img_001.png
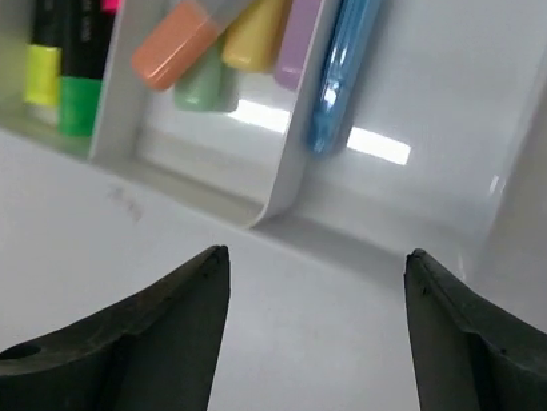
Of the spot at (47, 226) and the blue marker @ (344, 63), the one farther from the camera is the spot at (47, 226).
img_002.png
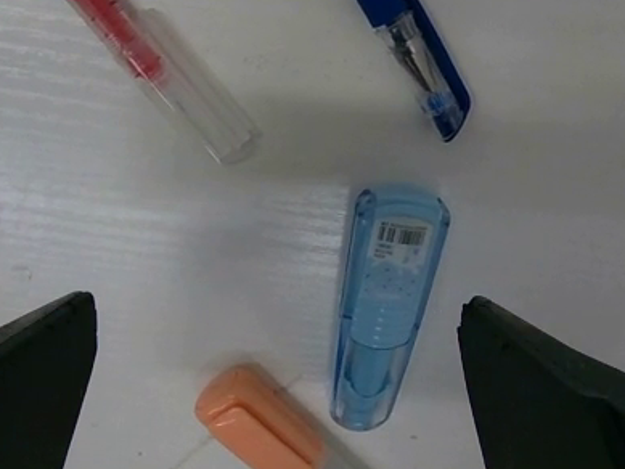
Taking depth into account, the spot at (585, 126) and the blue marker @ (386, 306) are 7.7 centimeters apart.
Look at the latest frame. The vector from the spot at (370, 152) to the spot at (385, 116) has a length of 1.1 centimeters.
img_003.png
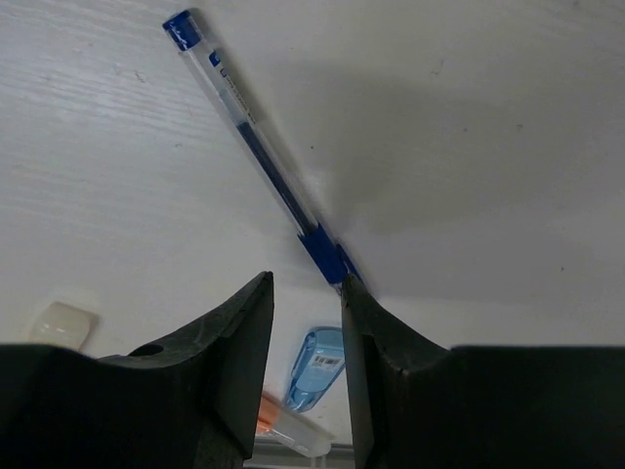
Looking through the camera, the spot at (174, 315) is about 19.3 centimeters away.
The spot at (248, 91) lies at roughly 11.8 centimeters from the camera.
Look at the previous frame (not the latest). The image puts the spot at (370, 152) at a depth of 18.0 centimeters.
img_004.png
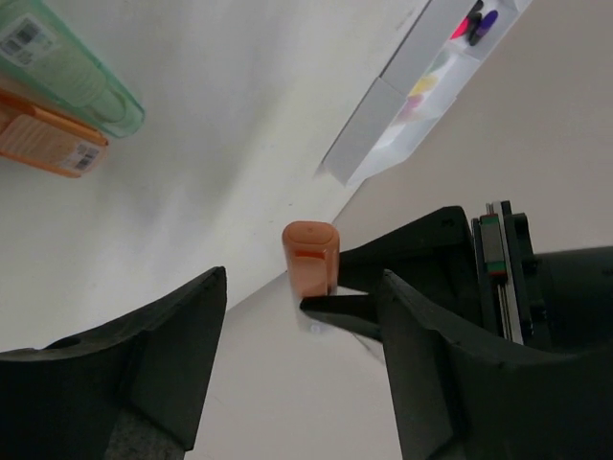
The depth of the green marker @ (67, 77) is 14.3 centimeters.
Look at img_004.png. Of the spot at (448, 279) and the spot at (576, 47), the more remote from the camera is the spot at (576, 47).
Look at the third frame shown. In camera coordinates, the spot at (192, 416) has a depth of 6.2 centimeters.
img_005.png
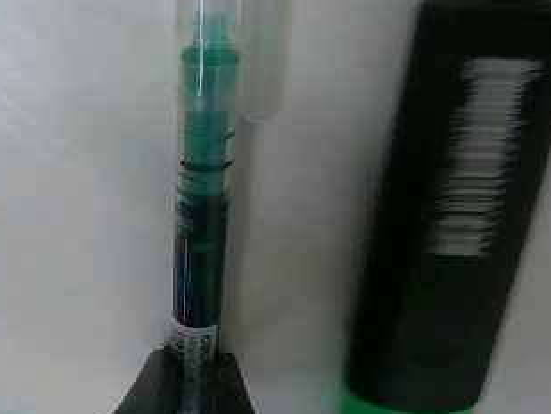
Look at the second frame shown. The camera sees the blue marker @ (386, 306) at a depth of 18.6 centimeters.
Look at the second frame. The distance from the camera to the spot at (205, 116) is 17.3 centimeters.
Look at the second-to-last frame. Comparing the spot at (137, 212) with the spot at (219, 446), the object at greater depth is the spot at (219, 446).
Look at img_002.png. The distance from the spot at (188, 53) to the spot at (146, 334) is 9.0 centimeters.
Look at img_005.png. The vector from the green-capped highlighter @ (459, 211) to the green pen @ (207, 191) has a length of 4.1 centimeters.
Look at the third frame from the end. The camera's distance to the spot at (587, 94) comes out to 12.1 centimeters.
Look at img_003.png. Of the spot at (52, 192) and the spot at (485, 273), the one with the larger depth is the spot at (485, 273).
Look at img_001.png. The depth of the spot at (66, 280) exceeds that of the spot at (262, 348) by 4.9 centimeters.
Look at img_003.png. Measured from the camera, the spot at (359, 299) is 11.2 centimeters away.
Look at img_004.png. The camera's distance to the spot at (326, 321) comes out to 18.3 centimeters.
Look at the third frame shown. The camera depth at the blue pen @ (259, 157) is 13.1 centimeters.
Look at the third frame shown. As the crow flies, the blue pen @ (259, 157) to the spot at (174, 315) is 10.6 centimeters.
